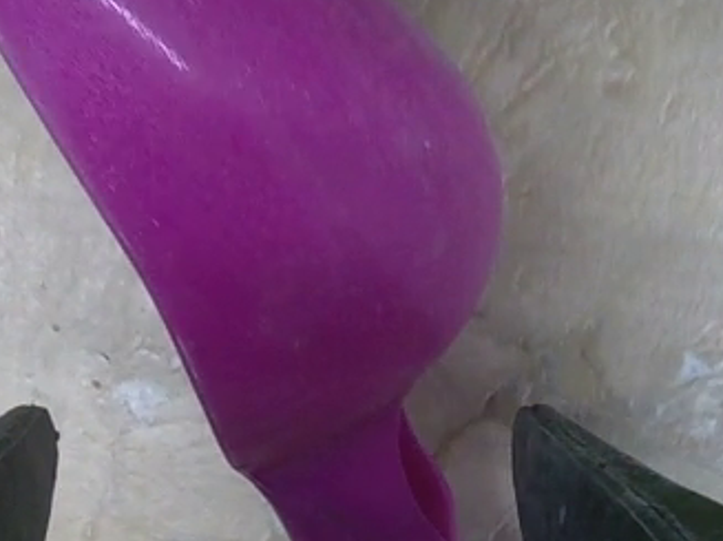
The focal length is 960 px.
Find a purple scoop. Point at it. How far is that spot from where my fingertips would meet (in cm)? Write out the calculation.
Where the fingertips would meet: pixel (281, 425), depth ≈ 15.0 cm
Purple scoop: pixel (257, 111), depth ≈ 10.2 cm
Forward = object depth - fingertip depth = 10.2 - 15.0 = -4.8 cm
Right of the fingertips ≈ -0.2 cm
Down from the fingertips ≈ -3.8 cm
Total distance = sqrt(forward^2 + right^2 + down^2) = sqrt((-4.8)^2 + (-0.2)^2 + (-3.8)^2) = 6.1 cm
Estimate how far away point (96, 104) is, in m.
0.100
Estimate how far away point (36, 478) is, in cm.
13.6
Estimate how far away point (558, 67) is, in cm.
14.5
